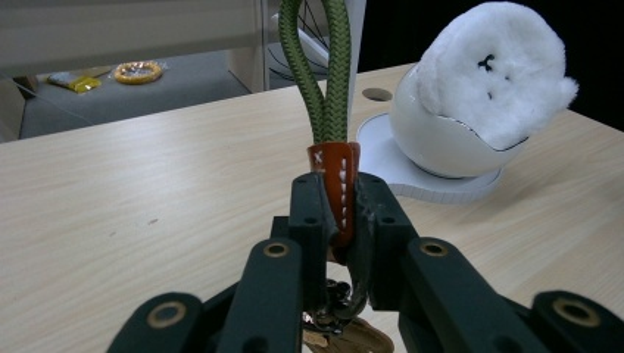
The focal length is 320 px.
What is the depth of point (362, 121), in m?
0.447
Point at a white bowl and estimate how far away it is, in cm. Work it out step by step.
Pixel: (439, 141)
Edge pixels: (395, 99), (495, 169)
Apparent span = sqrt((495 - 395)**2 + (169 - 99)**2) = 122 px
Real span ~ 11.4 cm
Depth = focal length * real span / apparent span = 320 * 11.4 / 122 = 29.9 cm
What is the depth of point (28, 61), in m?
1.224
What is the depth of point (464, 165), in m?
0.292
